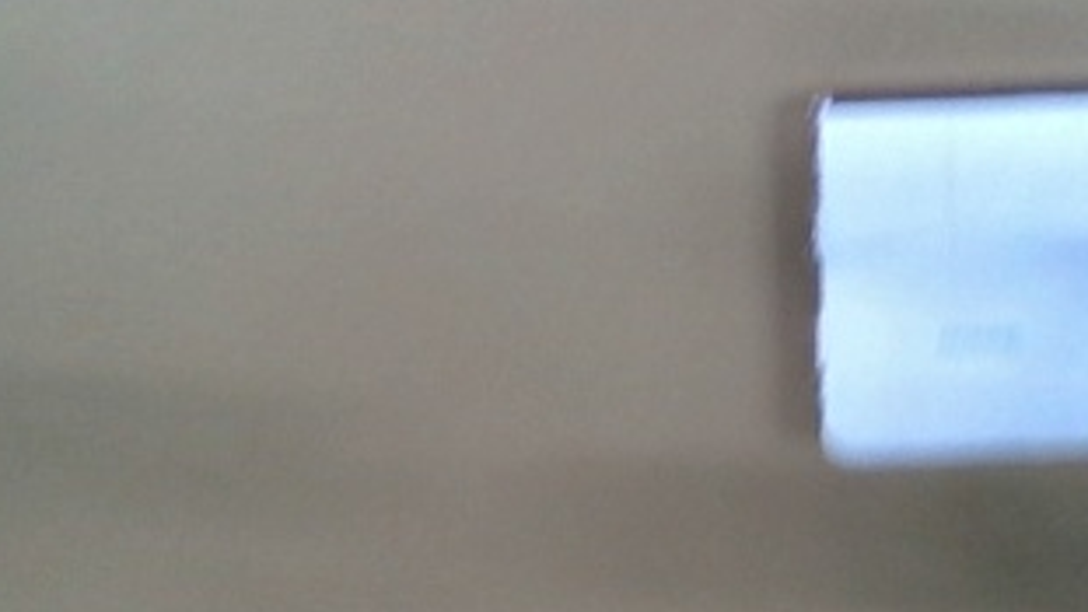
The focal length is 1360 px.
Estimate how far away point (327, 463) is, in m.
0.342
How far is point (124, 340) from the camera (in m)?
0.337
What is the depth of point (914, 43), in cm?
31.4
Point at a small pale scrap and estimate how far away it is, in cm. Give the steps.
Location: (977, 211)
Endpoints: (979, 92), (979, 459)
Apparent size = 459 − 92 = 367 px
Real size ≈ 8.8 cm
Distance from the camera = focal length × real size / apparent size = 1360 × 8.8 / 367 = 32.6 cm
